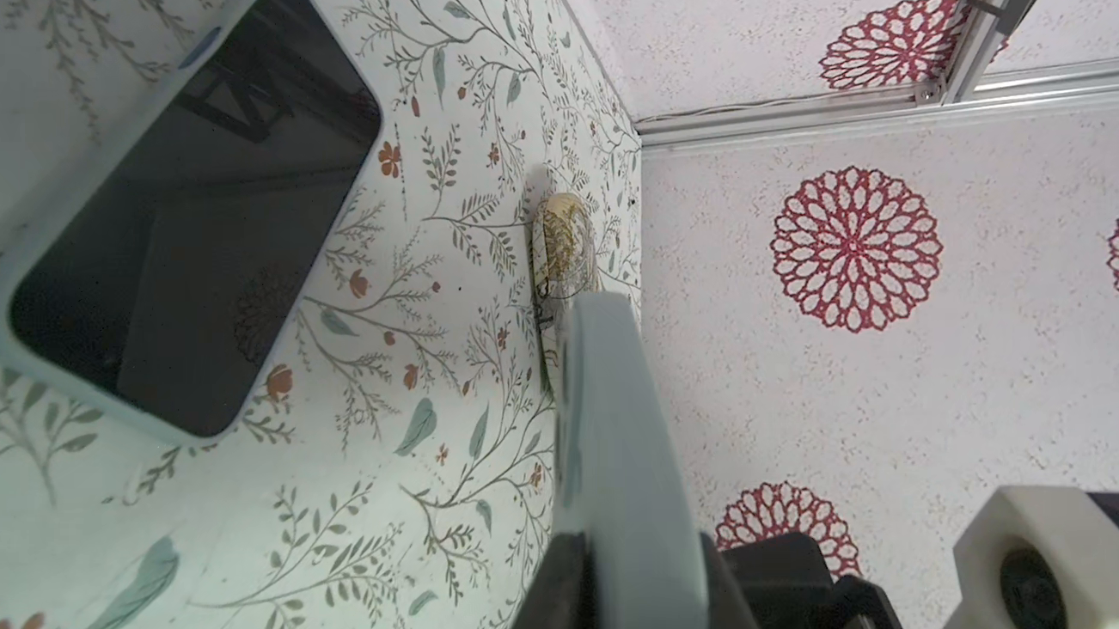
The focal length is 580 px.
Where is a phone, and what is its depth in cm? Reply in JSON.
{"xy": [138, 295], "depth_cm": 15.4}
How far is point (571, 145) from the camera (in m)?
0.50
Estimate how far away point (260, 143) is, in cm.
19.4
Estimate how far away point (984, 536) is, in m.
0.12
